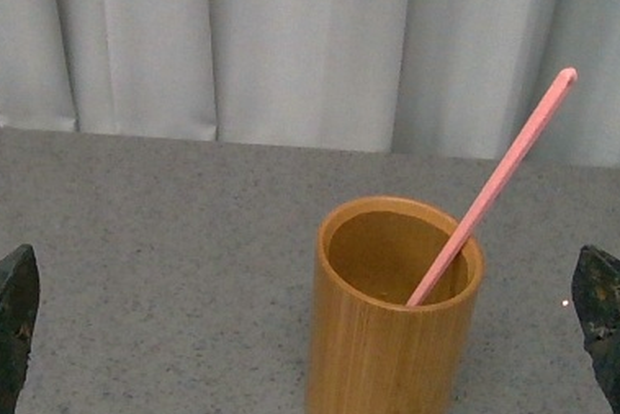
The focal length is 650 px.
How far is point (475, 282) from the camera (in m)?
0.307
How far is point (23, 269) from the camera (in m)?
0.094
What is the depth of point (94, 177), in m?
0.587
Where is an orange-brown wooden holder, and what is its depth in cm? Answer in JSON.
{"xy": [390, 331], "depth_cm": 30.2}
